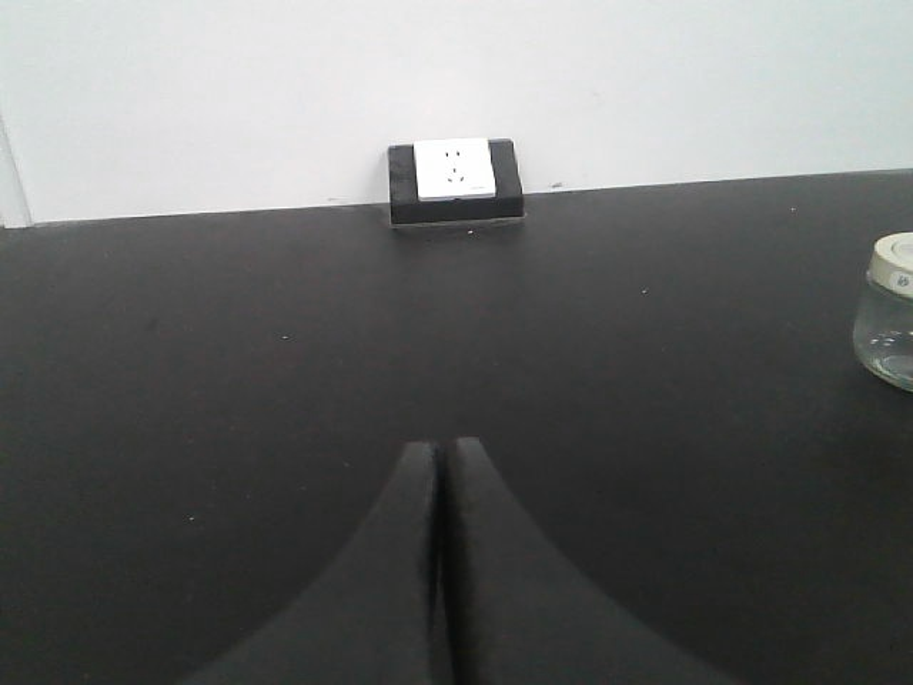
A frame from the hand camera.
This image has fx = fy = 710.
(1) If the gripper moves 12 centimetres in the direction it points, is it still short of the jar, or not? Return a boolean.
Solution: true
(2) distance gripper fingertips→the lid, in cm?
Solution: 39.7 centimetres
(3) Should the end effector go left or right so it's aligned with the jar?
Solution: right
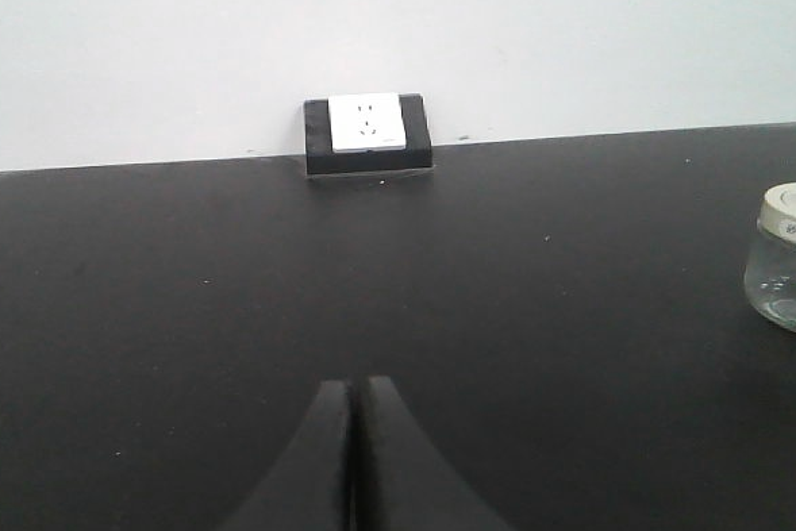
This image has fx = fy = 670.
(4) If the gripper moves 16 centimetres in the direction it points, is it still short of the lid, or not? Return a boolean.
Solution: true
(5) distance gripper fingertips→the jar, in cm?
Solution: 40.4 centimetres
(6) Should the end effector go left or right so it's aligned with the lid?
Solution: right
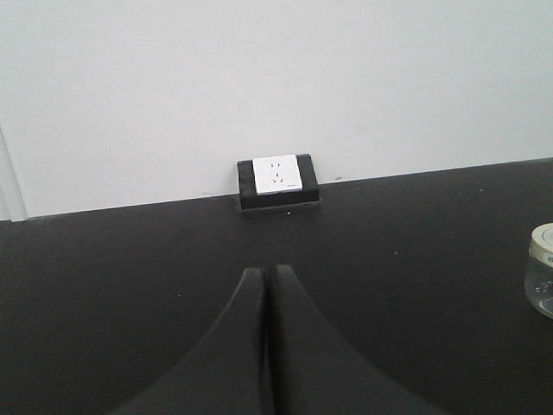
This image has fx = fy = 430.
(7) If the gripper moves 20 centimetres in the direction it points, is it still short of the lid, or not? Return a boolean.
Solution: true
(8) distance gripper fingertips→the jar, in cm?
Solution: 40.6 centimetres
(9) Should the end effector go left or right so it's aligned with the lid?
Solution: right
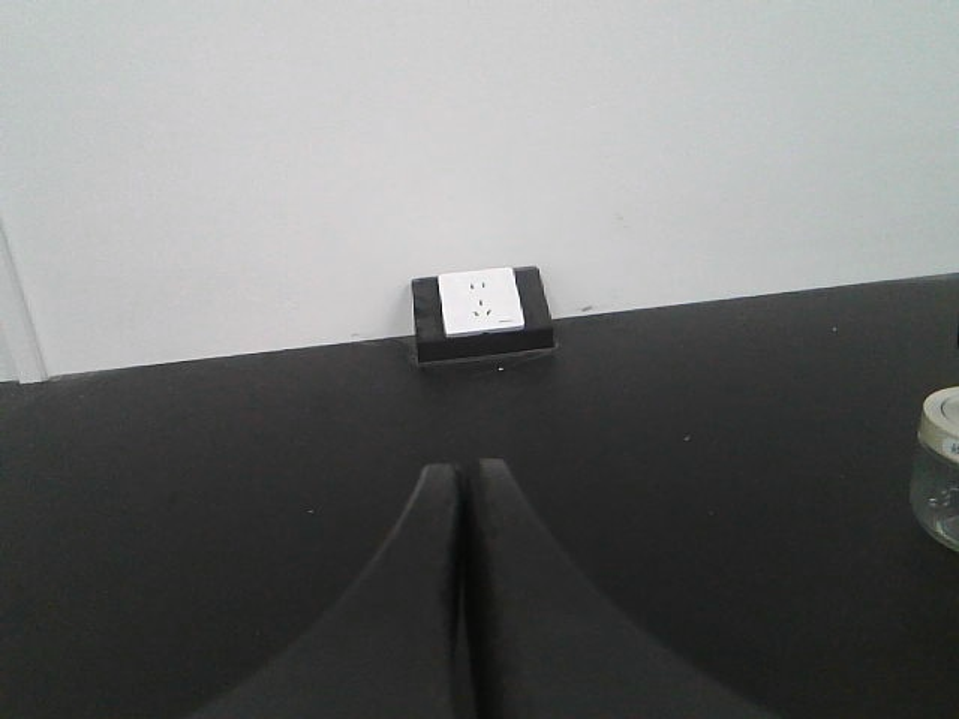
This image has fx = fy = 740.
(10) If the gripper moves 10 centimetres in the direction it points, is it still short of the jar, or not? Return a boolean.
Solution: true
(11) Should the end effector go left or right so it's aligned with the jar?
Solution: right
